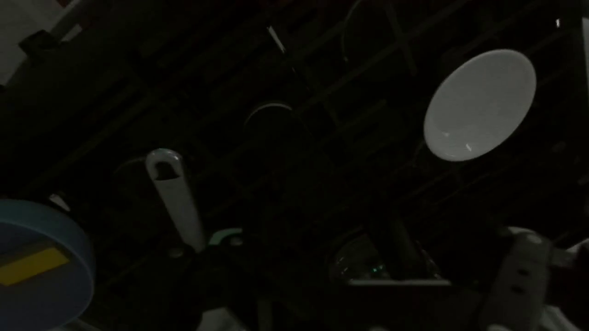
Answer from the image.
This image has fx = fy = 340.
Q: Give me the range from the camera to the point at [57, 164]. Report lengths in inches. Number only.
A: 14.2
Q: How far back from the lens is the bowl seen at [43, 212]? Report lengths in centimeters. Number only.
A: 34.3
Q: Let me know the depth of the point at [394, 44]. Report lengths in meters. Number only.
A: 0.367
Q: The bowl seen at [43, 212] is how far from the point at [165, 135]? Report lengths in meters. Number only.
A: 0.141
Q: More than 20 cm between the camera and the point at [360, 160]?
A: Yes
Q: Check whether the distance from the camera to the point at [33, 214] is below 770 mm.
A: Yes
